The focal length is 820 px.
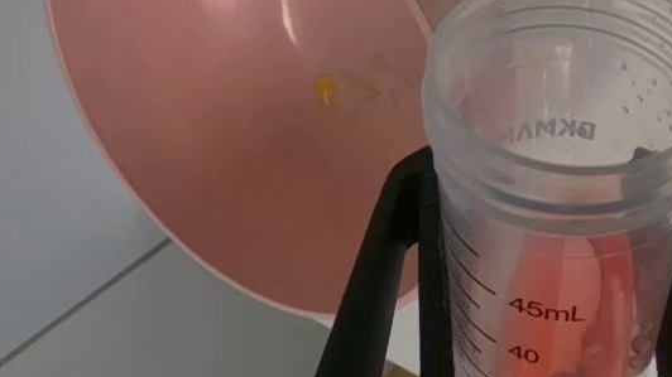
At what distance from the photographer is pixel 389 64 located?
28.8 centimetres

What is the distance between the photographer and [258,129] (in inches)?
12.16

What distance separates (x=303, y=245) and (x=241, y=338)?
0.313 meters

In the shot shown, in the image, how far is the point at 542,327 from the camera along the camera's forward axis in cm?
10.1

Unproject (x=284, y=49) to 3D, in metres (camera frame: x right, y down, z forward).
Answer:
(-0.017, -0.050, 0.304)

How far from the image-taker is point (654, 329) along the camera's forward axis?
4.10 inches

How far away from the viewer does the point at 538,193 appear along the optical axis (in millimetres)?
88

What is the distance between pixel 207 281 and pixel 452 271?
1.401 feet

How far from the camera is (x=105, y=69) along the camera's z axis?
0.286m

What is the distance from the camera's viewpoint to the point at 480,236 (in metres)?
0.097

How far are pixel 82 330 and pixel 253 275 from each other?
19.2cm

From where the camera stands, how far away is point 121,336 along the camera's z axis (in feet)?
1.544

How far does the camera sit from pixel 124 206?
43.3 centimetres

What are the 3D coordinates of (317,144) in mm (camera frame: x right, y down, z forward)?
(-5, -16, 309)

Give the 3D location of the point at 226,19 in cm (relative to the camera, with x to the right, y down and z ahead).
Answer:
(-3.6, -5.8, 29.3)

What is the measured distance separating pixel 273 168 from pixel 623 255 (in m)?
0.223
